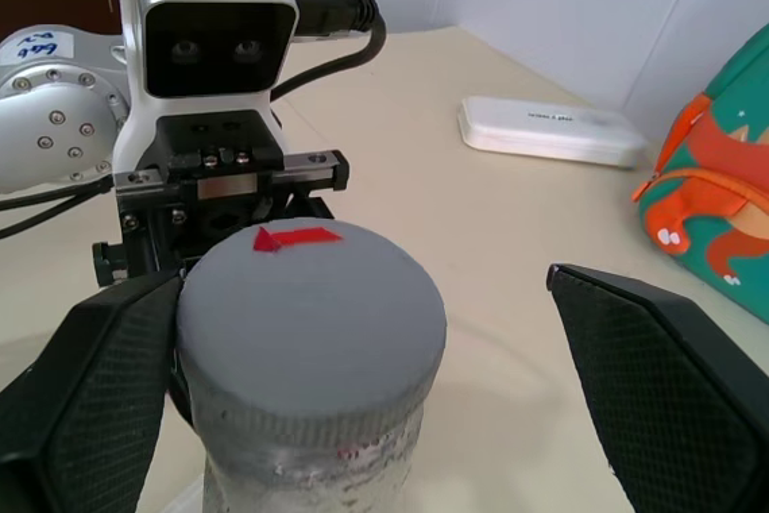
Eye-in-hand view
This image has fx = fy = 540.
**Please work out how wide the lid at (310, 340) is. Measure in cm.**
4.6cm

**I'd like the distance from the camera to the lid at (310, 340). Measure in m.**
0.090m

